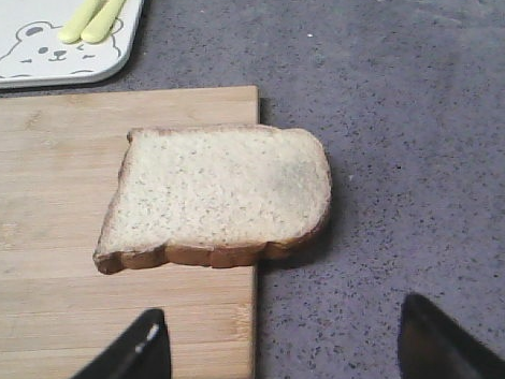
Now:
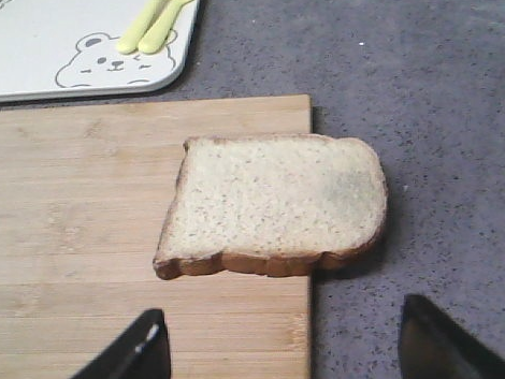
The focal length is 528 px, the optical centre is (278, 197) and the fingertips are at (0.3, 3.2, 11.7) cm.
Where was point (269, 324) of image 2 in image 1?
[213, 315]
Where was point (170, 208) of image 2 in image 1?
[112, 201]
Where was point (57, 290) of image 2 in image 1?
out of view
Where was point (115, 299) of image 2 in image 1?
[54, 295]
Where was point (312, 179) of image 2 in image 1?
[257, 170]
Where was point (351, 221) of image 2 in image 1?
[295, 211]
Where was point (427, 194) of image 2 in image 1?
[371, 184]
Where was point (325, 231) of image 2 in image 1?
[269, 221]
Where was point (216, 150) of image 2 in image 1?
[160, 142]
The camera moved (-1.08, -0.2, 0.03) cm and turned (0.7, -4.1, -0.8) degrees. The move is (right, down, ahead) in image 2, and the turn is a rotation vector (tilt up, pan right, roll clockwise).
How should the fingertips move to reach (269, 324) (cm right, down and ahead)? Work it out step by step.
Same point in image 1: (213, 315)
Lens distortion: small
Corrected for the turn = (213, 315) rotated by (-0.7, 4.1, 0.8) degrees = (249, 320)
Disparity in x = 249 - 269 = -20 px
Pixels from centre = 249 - 278 = -29 px
Depth = (focal length × move right - pixels from centre × move ahead) / disparity = (528 × (-1.08) - (-29) × 0.03) / (-20) = (-570.24 - (-0.87)) / (-20) = -569.37 / (-20) = 28.5 cm
Right of the camera = (x - centre x) × depth / focal length = (269 - 278) × 28.5 / 528 = -0.5 cm
Down from the camera = (y - centre y) × depth / focal length = (324 - 197) × 28.5 / 528 = 6.9 cm
From the fingertips = (right, down, depth) - fingertips = (-0.5, 6.9, 28.5) - (0.3, 3.2, 11.7) = (-0.8, 3.7, 16.8) cm
Would closing now pinch that exact spot? no
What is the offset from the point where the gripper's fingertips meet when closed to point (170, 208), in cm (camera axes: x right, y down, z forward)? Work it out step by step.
Same point in image 1: (112, 201)
Lens distortion: small
Corrected for the turn = (112, 201) rotated by (-0.7, 4.1, 0.8) degrees = (153, 205)
Disparity in x = 153 - 170 = -17 px
Pixels from centre = 153 - 278 = -125 px
Depth = (focal length × move right - pixels from centre × move ahead) / disparity = (528 × (-1.08) - (-125) × 0.03) / (-17) = (-570.24 - (-3.75)) / (-17) = -566.49 / (-17) = 33.3 cm
Right of the camera = (x - centre x) × depth / focal length = (170 - 278) × 33.3 / 528 = -6.8 cm
Down from the camera = (y - centre y) × depth / focal length = (208 - 197) × 33.3 / 528 = 0.7 cm
From the fingertips = (right, down, depth) - fingertips = (-6.8, 0.7, 33.3) - (0.3, 3.2, 11.7) = (-7.1, -2.5, 21.6) cm
Would closing now pinch that exact spot? no
